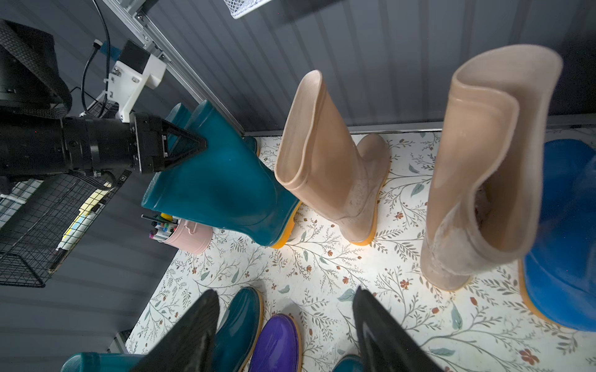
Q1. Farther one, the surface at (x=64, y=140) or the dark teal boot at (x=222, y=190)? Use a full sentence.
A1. Of the surface at (x=64, y=140) and the dark teal boot at (x=222, y=190), the camera is farther from the dark teal boot at (x=222, y=190).

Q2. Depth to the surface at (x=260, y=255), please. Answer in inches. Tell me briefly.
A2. The camera is separated from the surface at (x=260, y=255) by 20.1in.

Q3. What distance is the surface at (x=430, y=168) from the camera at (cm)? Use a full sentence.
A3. The z-distance from the camera to the surface at (x=430, y=168) is 41.6cm.

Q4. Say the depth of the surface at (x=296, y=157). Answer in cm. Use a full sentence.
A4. In camera coordinates, the surface at (x=296, y=157) has a depth of 22.9cm.

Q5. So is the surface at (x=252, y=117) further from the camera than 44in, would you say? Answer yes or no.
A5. No

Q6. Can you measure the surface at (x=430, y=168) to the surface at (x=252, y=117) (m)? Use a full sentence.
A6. distance from the surface at (x=430, y=168) to the surface at (x=252, y=117) is roughly 0.587m

